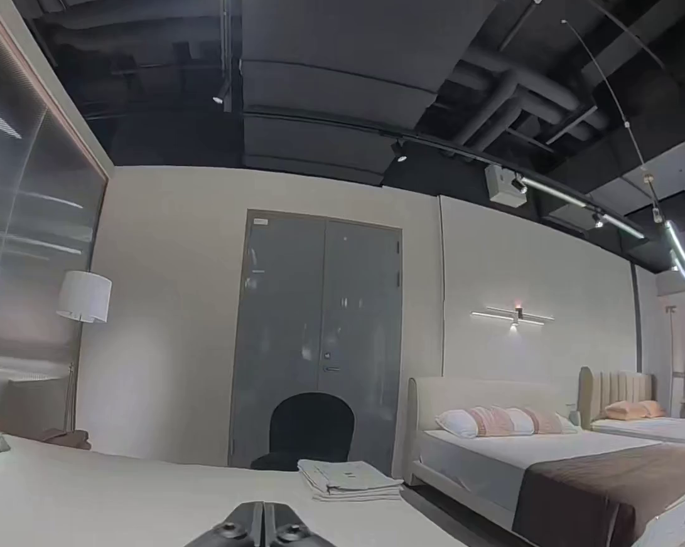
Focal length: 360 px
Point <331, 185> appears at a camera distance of 342 cm.
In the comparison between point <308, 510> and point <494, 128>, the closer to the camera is point <308, 510>.
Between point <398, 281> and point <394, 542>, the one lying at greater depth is point <398, 281>.
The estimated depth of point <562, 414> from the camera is 324 cm.
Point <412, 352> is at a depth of 317 cm.
